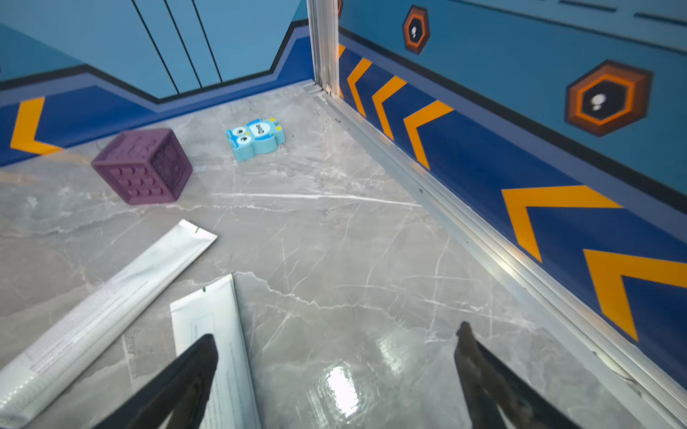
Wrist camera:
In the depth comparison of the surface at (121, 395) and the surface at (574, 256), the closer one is the surface at (121, 395).
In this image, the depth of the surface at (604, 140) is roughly 17.5 cm.
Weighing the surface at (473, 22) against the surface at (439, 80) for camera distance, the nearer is the surface at (473, 22).
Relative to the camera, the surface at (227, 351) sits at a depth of 15.8 cm.
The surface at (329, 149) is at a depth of 31.8 cm.
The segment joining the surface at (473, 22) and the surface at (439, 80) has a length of 5.8 cm.
